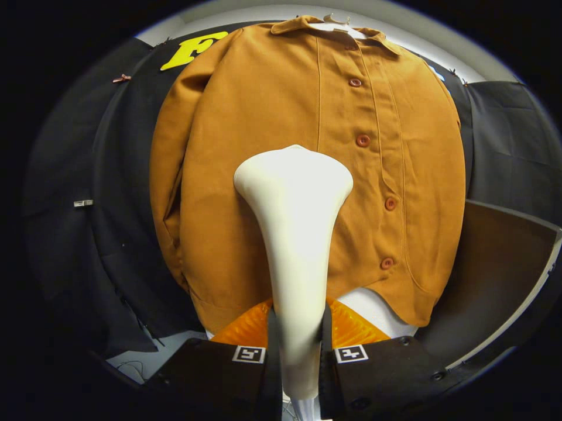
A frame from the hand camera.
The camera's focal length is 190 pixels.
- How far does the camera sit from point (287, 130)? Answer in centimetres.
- around 17.5 centimetres
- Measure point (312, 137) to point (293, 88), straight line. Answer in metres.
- around 0.074 metres
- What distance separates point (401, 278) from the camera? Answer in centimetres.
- around 18.6 centimetres
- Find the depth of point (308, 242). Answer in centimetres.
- around 11.7 centimetres
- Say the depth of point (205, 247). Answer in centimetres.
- around 18.0 centimetres
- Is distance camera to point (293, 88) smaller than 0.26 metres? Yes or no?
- yes
